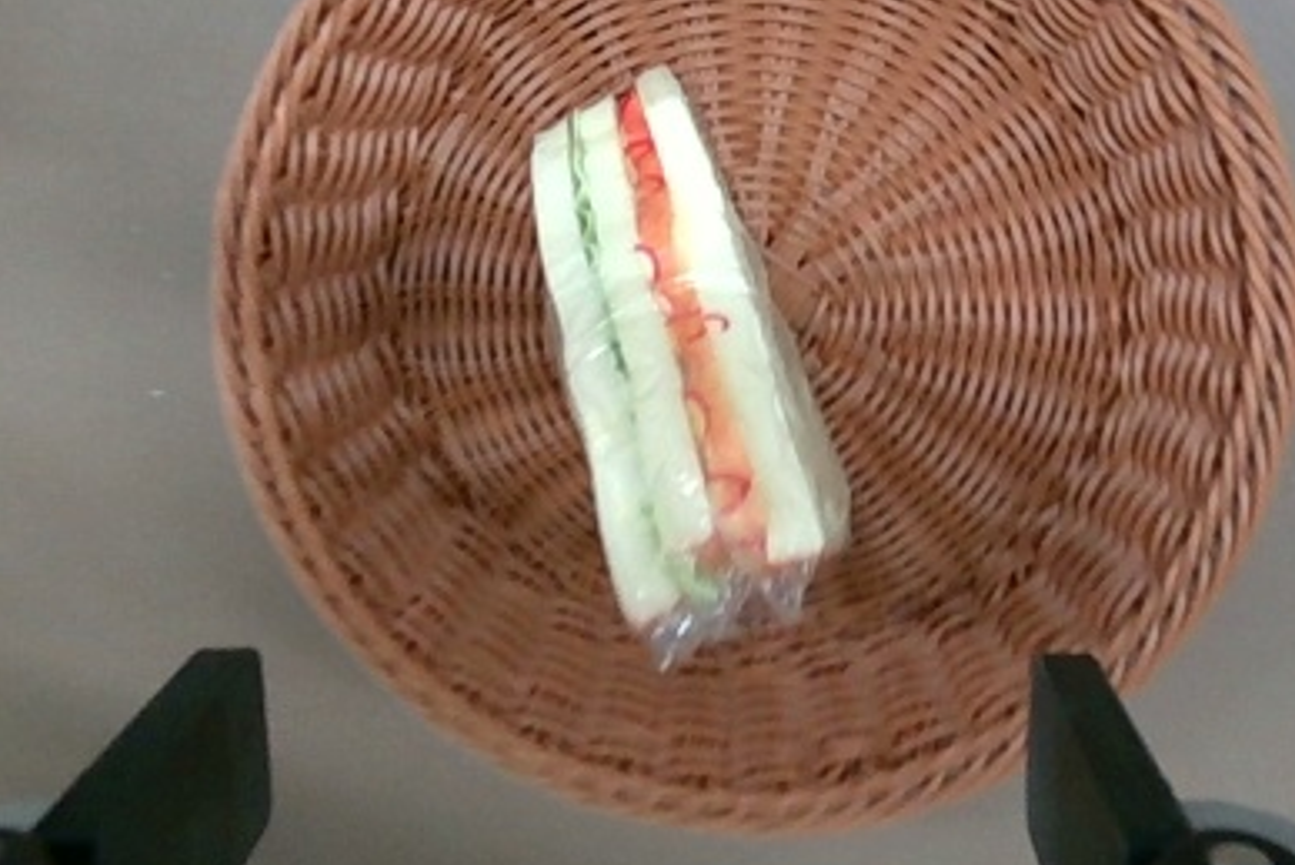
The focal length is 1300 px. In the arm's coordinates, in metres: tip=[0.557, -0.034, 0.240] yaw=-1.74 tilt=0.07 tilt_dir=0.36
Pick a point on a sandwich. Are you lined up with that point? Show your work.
Sandwich: at (675, 365)
Going straight down, the gripper lands at: (716, 430)
Error right in the image ≈ -0.009 m
Error up in the image ≈ 0.013 m
Image right, in the arm's axes = (cos(yaw), sin(yaw)) = (cos(-1.74), sin(-1.74)) = (-0.168, -0.986)
Image up, in the arm's axes = (-sin(yaw), cos(yaw)) = (0.986, -0.168)
Move = error right × image right + error up × image up = -0.009 × (-0.168, -0.986) + 0.013 × (0.986, -0.168) = (0.014, 0.007) m
Goal = tip + move = (0.557, -0.034) + (0.014, 0.007) = (0.571, -0.027) m
Length of the move = √(0.014² + 0.007²) = 0.016 m
Lined up (within 0.02 m)? 0.016 < 0.02, so yes
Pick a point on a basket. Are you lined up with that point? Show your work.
Basket: at (1079, 278)
Going straight down, the gripper lands at: (716, 430)
Error right in the image ≈ 0.103 m
Error up in the image ≈ 0.022 m
Image right, in the arm's axes = (cos(yaw), sin(yaw)) = (cos(-1.74), sin(-1.74)) = (-0.168, -0.986)
Image up, in the arm's axes = (-sin(yaw), cos(yaw)) = (0.986, -0.168)
Move = error right × image right + error up × image up = 0.103 × (-0.168, -0.986) + 0.022 × (0.986, -0.168) = (0.004, -0.105) m
Goal = tip + move = (0.557, -0.034) + (0.004, -0.105) = (0.561, -0.139) m
Length of the move = √(0.004² + (-0.105)²) = 0.105 m
Lined up (within 0.02 m)? 0.105 ≥ 0.02, so no
